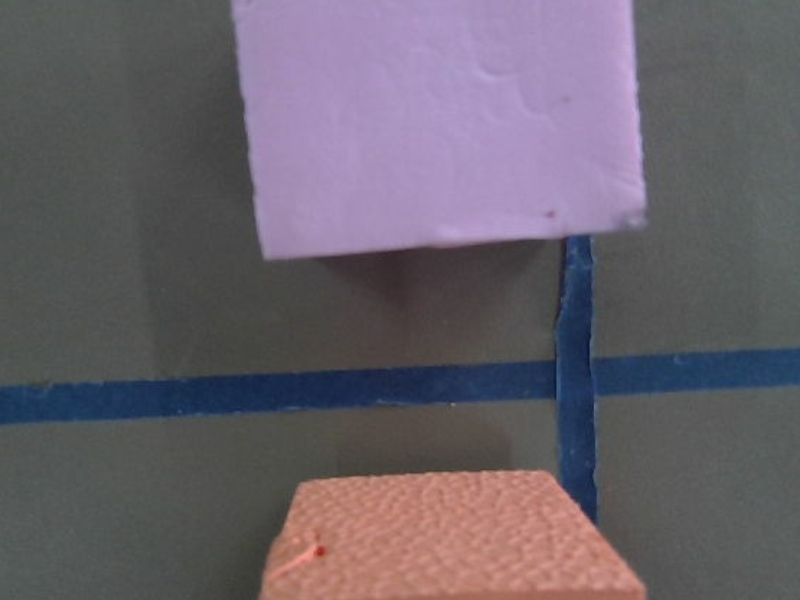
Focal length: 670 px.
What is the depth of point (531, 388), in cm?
17.0
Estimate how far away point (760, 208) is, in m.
0.168
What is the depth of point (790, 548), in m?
0.174
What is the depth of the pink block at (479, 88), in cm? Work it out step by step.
True size: about 6.2 cm
Opposite edges: (245, 105), (636, 77)
Size in pixels = sqrt((636 - 245)^2 + (105 - 77)^2) = 392 px
Distance = focal length * true size / size in pixels = 670 * 6.2 / 392 = 10.6 cm
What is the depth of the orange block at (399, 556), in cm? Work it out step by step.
True size: about 5.9 cm
Opposite edges: (267, 556), (620, 556)
Size in pixels = 620 - 267 = 353 px
Distance = focal length * true size / size in pixels = 670 * 5.9 / 353 = 11.2 cm
